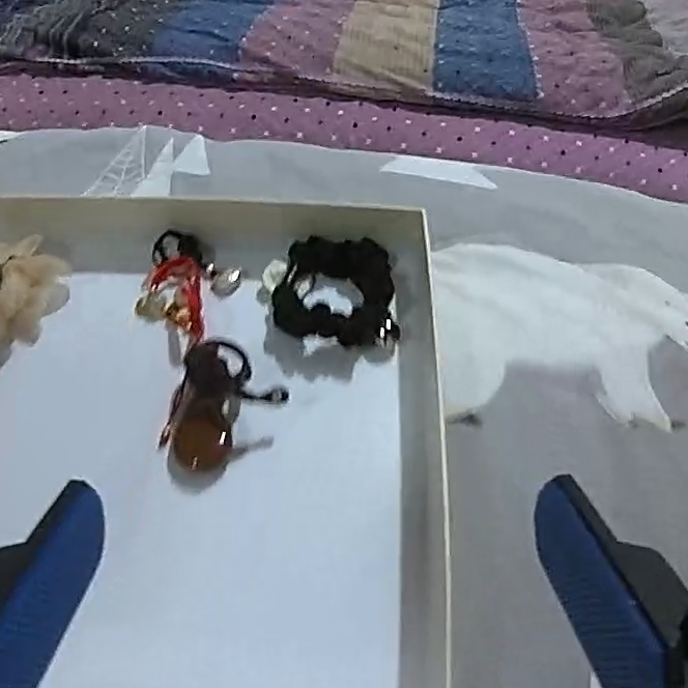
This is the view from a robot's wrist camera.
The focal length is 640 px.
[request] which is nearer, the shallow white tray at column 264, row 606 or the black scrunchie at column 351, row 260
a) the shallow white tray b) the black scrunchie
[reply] a
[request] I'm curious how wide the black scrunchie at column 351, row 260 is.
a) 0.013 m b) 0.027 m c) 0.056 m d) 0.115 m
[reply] c
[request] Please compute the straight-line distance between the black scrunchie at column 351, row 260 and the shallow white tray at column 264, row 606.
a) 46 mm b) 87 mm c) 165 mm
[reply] c
